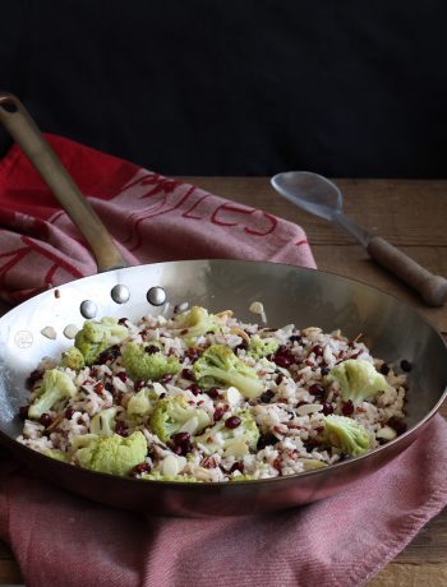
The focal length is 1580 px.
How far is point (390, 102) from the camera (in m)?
1.408
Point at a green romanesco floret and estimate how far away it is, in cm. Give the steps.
Pixel: (114, 453)
Edges: (77, 460), (146, 448)
Span in the image = sqrt((146 - 77)^2 + (460 - 448)^2) = 70 px
Actual span: about 3.7 cm
Distance from the camera = focal length * actual span / span in the image = 1580 * 3.7 / 70 = 83.5 cm
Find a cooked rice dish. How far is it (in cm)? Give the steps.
Pixel: (210, 398)
Edges: (22, 410), (401, 398)
Span in the image = sqrt((401 - 22)^2 + (410 - 398)^2) = 379 px
Actual span: about 22.1 cm
Distance from the camera = focal length * actual span / span in the image = 1580 * 22.1 / 379 = 92.1 cm
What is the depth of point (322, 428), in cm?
89.0
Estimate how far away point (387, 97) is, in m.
1.406
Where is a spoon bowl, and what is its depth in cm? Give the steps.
Pixel: (309, 193)
Edges: (273, 176), (341, 207)
Span in the image = sqrt((341 - 273)^2 + (207 - 176)^2) = 75 px
Actual span: about 6.1 cm
Distance from the camera = focal length * actual span / span in the image = 1580 * 6.1 / 75 = 128.5 cm
